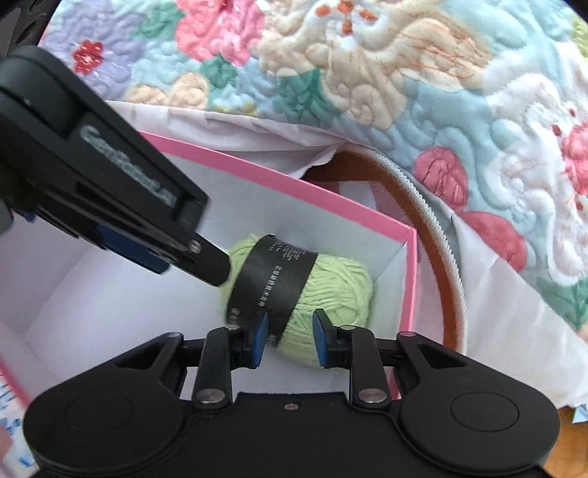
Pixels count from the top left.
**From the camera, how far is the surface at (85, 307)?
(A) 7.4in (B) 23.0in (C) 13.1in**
A

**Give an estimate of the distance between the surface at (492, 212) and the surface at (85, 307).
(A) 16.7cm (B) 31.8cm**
B

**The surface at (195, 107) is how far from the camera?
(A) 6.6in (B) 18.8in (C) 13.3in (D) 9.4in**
D

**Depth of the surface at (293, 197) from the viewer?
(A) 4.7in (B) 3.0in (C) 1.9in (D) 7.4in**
D

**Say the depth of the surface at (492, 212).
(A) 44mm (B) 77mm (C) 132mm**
C

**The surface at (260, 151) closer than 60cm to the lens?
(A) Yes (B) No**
A

